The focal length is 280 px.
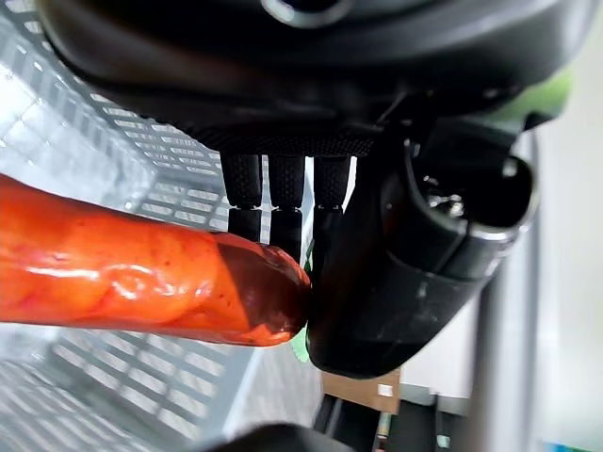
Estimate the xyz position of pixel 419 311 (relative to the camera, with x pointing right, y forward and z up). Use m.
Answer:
(0.024, 0.065, -0.017)

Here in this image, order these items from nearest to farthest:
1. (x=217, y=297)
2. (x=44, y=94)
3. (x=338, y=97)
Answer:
1. (x=338, y=97)
2. (x=217, y=297)
3. (x=44, y=94)

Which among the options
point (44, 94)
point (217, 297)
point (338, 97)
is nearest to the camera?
point (338, 97)

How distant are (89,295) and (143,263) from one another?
0.047 feet

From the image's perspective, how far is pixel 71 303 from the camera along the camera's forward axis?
0.064 m

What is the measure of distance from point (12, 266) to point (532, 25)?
0.100 metres

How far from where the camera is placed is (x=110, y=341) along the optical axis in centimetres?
26.4

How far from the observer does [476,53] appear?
0.039m

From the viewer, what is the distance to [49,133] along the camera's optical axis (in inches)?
10.13

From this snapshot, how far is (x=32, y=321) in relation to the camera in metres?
0.063

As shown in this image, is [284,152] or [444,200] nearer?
[444,200]

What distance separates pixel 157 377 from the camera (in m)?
0.242

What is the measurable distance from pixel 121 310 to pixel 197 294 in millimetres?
16

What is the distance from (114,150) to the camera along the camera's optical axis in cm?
31.9

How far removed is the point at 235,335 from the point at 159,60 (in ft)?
0.201

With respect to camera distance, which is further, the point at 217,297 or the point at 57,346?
the point at 57,346

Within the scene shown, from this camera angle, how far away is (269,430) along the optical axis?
0.078 meters

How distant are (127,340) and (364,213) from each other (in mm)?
286

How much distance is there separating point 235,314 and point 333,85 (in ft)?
0.183

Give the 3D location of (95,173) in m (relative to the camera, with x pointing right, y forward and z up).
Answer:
(-0.233, 0.305, 0.068)

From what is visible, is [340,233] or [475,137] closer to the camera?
[475,137]

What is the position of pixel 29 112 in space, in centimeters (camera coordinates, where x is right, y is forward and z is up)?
(-24.2, 24.0, 10.7)

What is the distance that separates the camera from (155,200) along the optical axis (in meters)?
0.353
